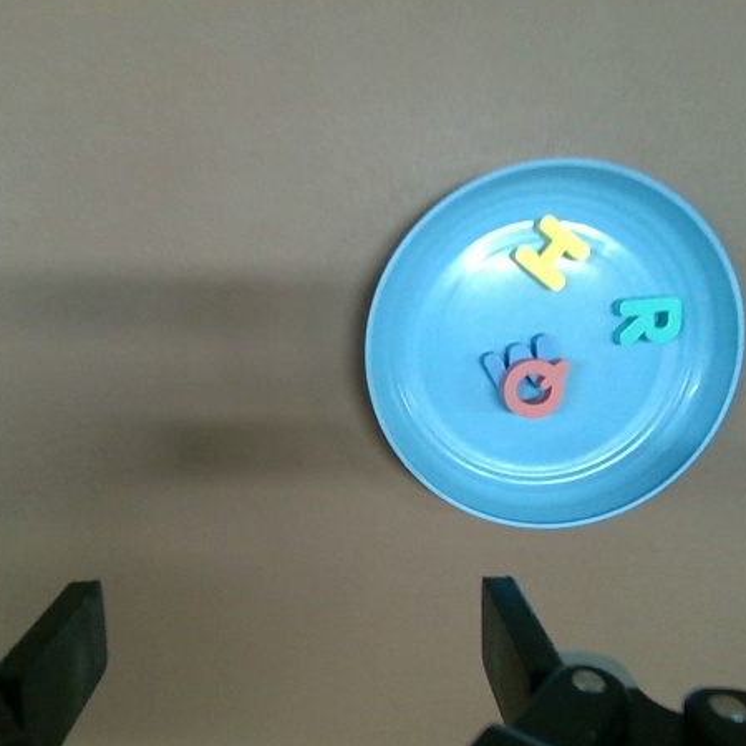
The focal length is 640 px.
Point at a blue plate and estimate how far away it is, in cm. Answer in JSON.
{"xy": [556, 355], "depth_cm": 35.6}
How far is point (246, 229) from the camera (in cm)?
35.3
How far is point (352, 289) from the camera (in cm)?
35.8
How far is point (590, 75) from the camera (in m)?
0.336
